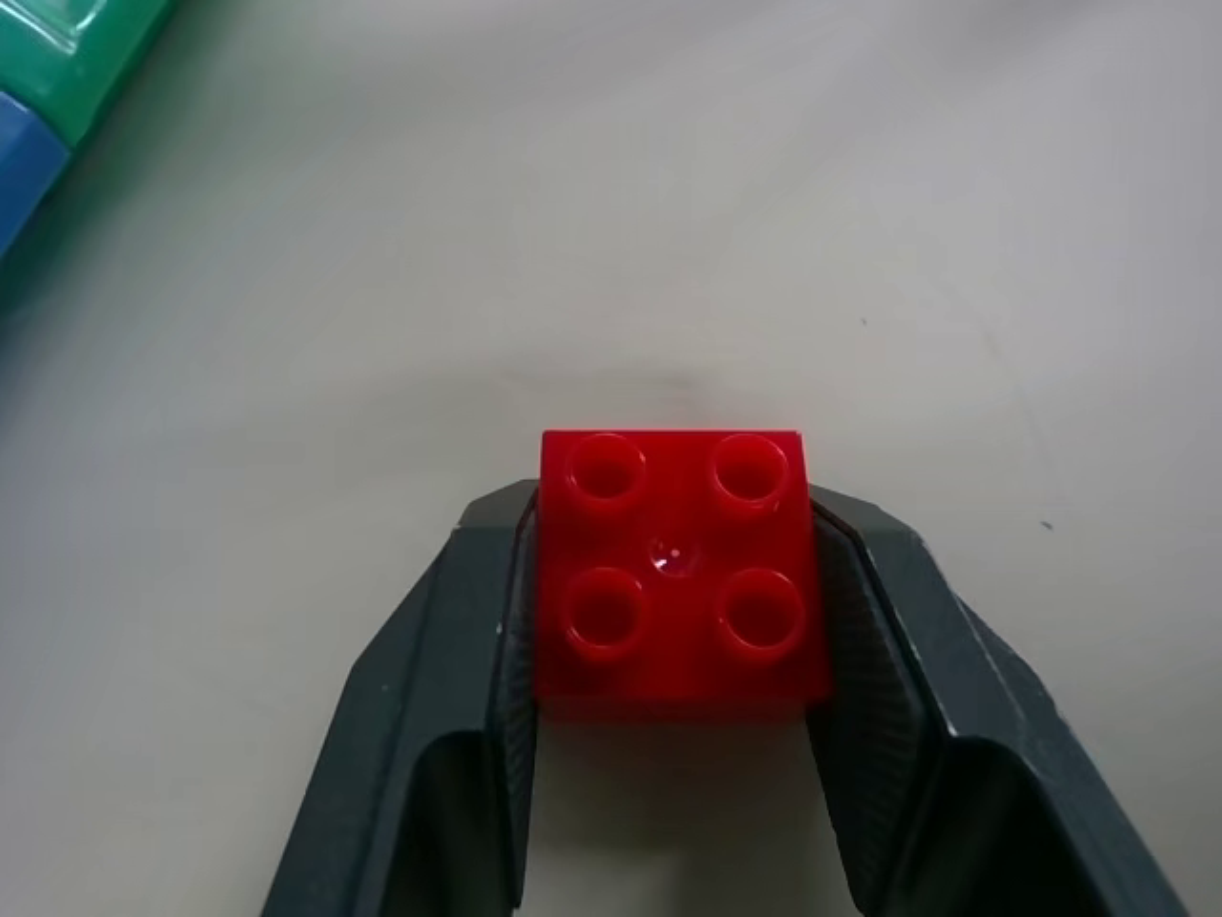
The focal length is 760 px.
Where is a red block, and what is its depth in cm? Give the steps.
Position in the image: (678, 570)
Edge pixels: (681, 430), (681, 719)
Apparent span = 719 − 430 = 289 px
True span ≈ 3.3 cm
Depth = focal length × true span ÷ apparent span = 760 × 3.3 ÷ 289 = 8.7 cm
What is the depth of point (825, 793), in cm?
8.2
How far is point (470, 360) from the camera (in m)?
0.116
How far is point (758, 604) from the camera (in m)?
0.081
